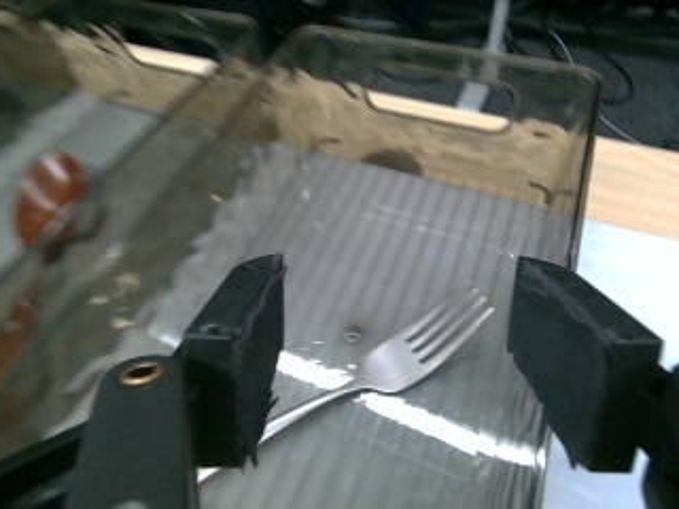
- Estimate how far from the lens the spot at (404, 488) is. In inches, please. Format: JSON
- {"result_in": 7.1}
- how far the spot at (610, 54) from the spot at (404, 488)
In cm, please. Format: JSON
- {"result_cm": 167.2}
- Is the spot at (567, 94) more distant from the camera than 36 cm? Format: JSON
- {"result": false}
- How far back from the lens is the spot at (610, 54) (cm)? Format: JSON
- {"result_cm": 143.1}
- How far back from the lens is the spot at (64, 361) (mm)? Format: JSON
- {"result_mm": 161}
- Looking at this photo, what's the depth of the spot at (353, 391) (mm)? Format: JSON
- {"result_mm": 205}
